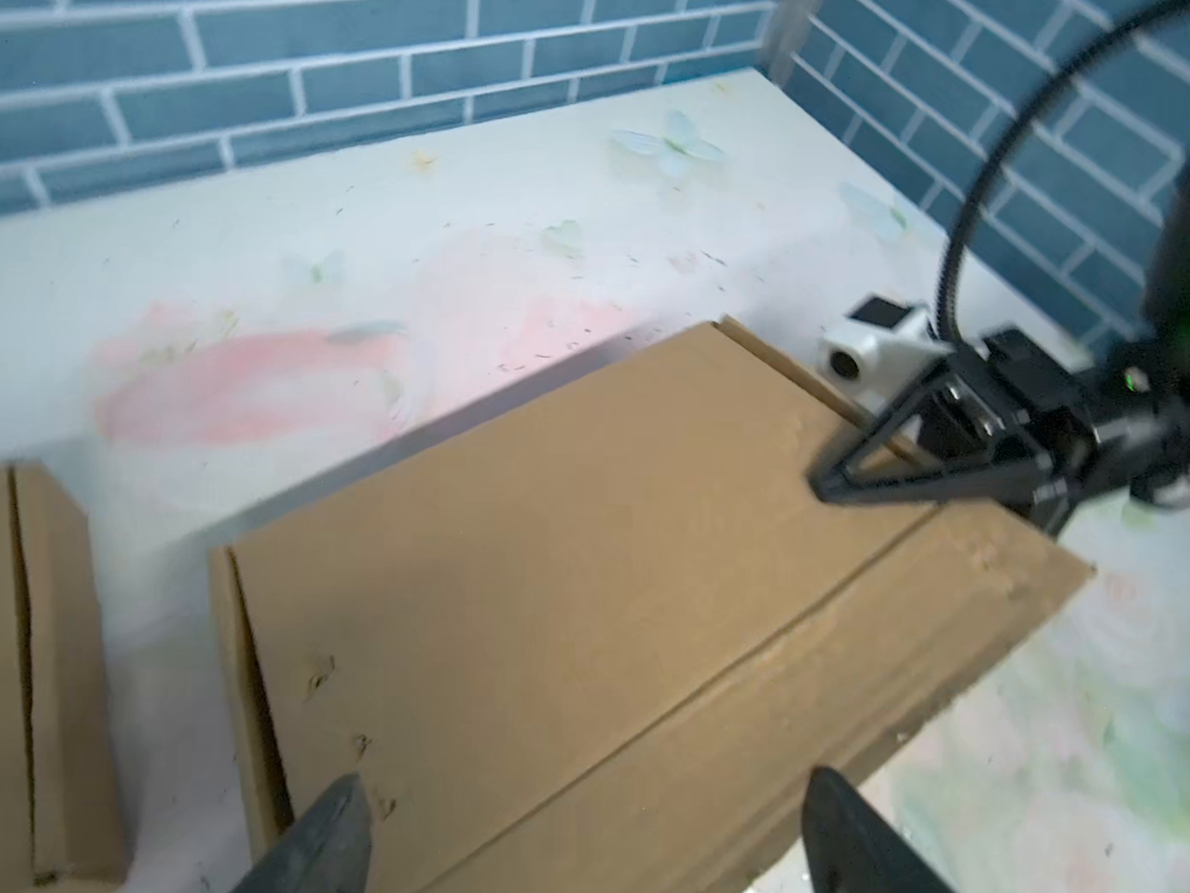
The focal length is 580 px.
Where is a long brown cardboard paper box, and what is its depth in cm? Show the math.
Pixel: (578, 627)
Edge pixels: (528, 403), (750, 879)
Size in pixels = √((750 − 528)² + (879 − 403)²) = 525 px
True size ≈ 21.0 cm
Depth = focal length × true size / size in pixels = 580 × 21.0 / 525 = 23.2 cm
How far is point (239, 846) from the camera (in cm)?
24.5
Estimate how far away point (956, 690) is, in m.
0.192
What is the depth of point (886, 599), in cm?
21.5
